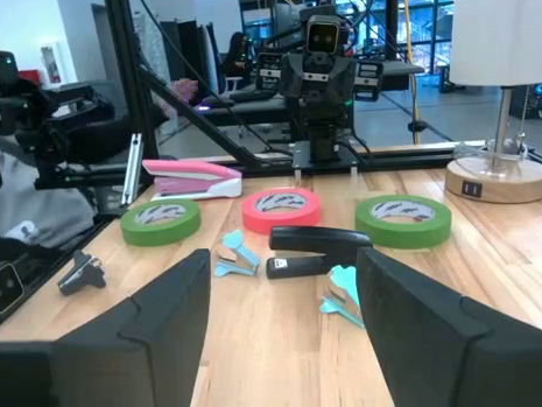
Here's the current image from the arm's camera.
The Euclidean distance from the gripper fingertips to the roll at (x=423, y=233) is 15.6 inches.
